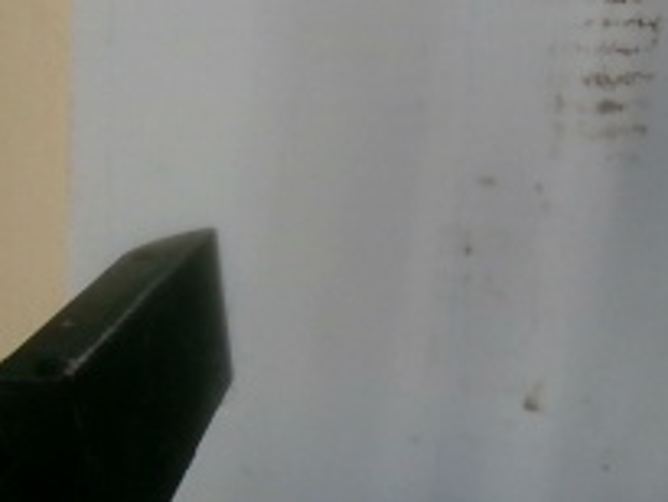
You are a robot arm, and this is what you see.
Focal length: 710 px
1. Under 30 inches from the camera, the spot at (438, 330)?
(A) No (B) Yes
(B)
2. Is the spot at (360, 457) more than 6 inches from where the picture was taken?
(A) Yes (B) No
(A)
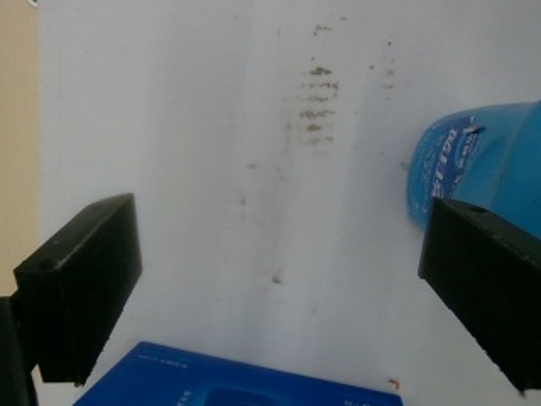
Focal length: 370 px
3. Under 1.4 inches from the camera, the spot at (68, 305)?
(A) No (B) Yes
(A)
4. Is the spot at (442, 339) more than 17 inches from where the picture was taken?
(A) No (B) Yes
(A)
